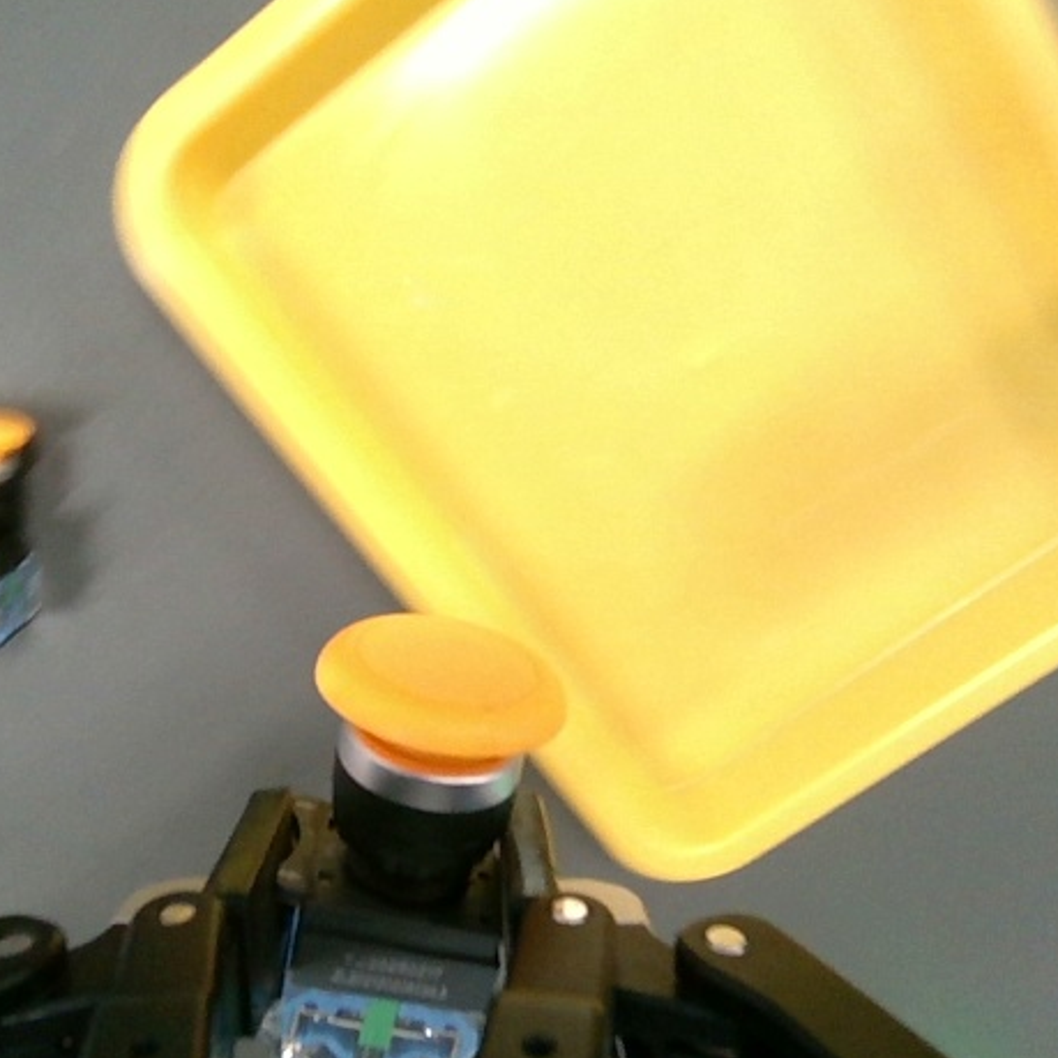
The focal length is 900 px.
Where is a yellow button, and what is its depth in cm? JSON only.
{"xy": [441, 688], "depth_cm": 13.9}
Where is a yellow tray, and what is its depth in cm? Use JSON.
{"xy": [701, 330], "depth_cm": 31.5}
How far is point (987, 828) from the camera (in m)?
0.38
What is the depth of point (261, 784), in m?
0.36
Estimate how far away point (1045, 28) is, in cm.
26.8
